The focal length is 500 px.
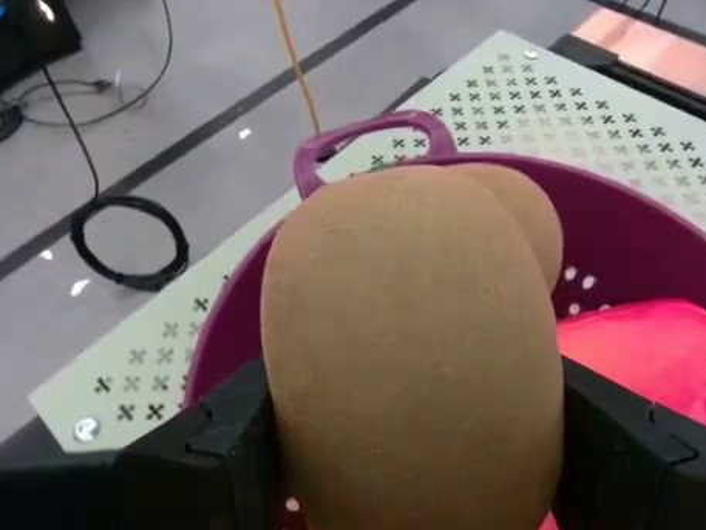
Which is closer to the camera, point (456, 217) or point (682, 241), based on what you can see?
point (456, 217)

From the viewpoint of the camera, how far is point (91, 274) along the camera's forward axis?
4.703ft

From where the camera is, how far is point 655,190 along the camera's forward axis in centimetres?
23.5

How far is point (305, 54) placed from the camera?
6.357ft

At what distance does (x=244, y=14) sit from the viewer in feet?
6.918

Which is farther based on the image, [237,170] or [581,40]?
[237,170]

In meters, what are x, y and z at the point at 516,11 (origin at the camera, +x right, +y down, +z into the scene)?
(0.671, -1.036, 2.031)

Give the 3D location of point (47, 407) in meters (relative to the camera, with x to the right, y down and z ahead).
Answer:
(-0.115, 0.054, 0.188)

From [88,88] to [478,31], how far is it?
1513mm

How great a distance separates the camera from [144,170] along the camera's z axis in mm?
1646

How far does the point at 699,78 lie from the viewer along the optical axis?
50.3cm

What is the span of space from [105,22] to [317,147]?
2437mm

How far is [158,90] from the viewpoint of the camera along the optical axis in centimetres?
187.2

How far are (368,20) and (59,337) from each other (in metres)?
1.617

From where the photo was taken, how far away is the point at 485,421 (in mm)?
70

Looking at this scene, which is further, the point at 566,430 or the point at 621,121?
the point at 621,121

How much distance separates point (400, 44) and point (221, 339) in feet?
6.658

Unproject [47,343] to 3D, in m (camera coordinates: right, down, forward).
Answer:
(-0.803, 0.208, 1.318)

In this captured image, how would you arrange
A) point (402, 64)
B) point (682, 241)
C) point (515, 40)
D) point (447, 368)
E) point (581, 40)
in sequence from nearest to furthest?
point (447, 368), point (682, 241), point (515, 40), point (581, 40), point (402, 64)

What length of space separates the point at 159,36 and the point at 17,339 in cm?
134.6

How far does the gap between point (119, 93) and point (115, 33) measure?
1.329ft

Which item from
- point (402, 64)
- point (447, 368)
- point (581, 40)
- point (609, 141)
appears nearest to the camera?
point (447, 368)

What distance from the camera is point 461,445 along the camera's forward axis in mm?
69
